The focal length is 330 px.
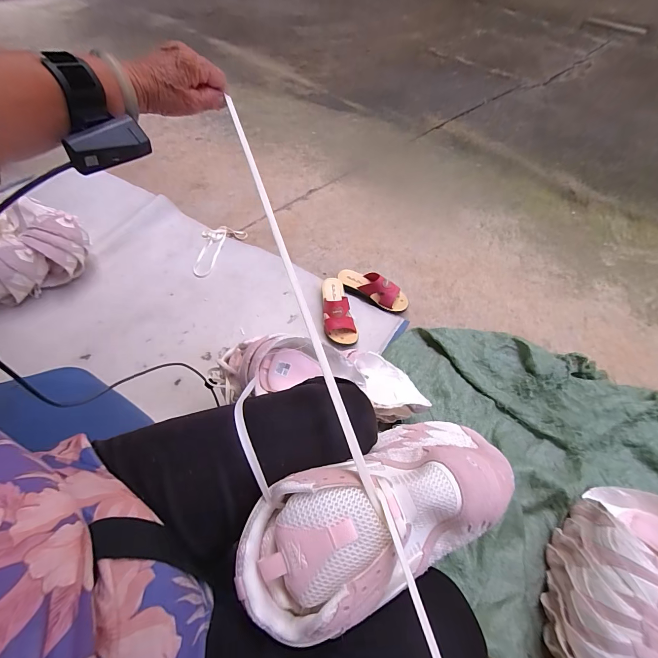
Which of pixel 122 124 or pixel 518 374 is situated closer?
pixel 122 124

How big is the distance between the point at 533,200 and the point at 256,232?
1108 millimetres

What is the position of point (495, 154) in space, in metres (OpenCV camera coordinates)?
(0.778, -0.817, 1.521)

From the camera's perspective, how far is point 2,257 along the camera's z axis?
0.86 metres

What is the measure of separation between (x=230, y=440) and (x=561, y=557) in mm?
678

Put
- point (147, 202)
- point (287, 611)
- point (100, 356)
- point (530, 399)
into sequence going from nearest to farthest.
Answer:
point (287, 611) → point (530, 399) → point (100, 356) → point (147, 202)

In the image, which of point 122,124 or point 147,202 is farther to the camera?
point 147,202

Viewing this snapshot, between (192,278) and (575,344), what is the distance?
3.834 feet

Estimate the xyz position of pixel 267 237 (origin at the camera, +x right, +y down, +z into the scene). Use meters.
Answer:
(-0.227, -0.337, 1.191)

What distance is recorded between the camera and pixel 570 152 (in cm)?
156.6

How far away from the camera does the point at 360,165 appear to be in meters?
1.45

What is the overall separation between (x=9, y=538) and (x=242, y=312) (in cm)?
82.2

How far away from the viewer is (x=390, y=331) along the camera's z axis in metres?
0.93

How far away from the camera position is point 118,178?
1265 mm

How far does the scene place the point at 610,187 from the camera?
1.39 metres

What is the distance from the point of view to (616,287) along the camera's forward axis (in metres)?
1.05

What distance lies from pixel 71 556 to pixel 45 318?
40.95 inches

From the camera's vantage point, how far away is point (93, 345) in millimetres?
908

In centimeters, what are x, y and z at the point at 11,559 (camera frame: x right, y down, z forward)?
(-15.9, 11.5, 16.3)

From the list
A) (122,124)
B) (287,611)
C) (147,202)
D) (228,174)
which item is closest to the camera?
(287,611)

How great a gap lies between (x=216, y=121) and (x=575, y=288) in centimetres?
173.6

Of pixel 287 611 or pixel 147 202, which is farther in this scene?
pixel 147 202

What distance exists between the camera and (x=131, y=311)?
0.97 metres
